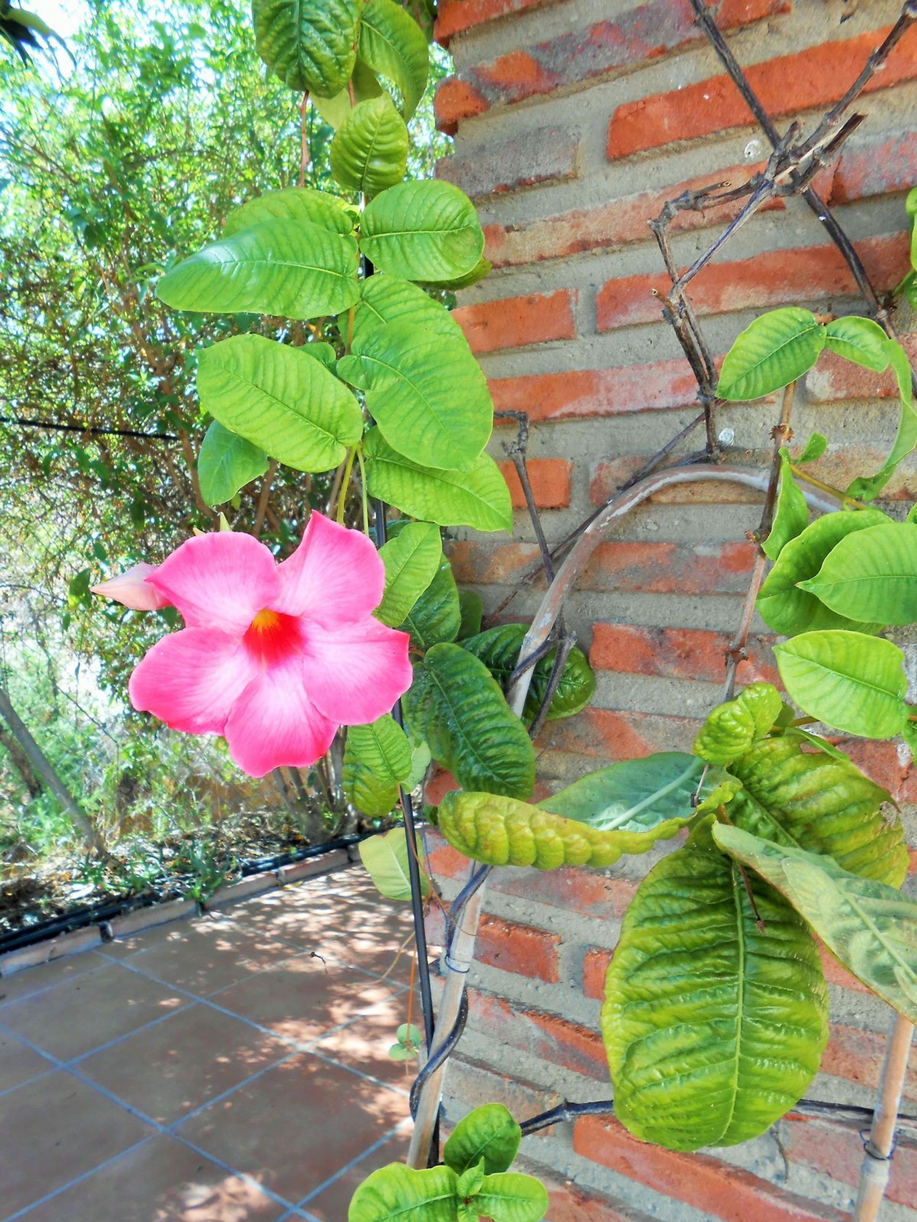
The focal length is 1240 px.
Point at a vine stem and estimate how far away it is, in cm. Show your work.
Position in the image: (515, 700)
Endpoints: (407, 1160), (662, 470)
Size in pixels = sqrt((662 - 407)^2 + (1160 - 470)^2) = 736 px
True size: about 40.8 cm
Distance = focal length * true size / size in pixels = 1240 * 40.8 / 736 = 68.7 cm
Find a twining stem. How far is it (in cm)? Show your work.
Position in the image: (762, 535)
Endpoints: (728, 699), (794, 382)
Size in pixels = sqrt((794 - 728)^2 + (699 - 382)^2) = 324 px
True size: about 16.5 cm
Distance = focal length * true size / size in pixels = 1240 * 16.5 / 324 = 63.1 cm
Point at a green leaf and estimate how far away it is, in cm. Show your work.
Position in the image: (709, 1004)
Endpoints: (707, 823), (707, 1145)
Size in pixels = 1145 - 823 = 322 px
True size: about 13.8 cm
Distance = focal length * true size / size in pixels = 1240 * 13.8 / 322 = 53.1 cm
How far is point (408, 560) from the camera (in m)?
0.59
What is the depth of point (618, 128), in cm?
71.7
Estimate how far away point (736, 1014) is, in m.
0.53
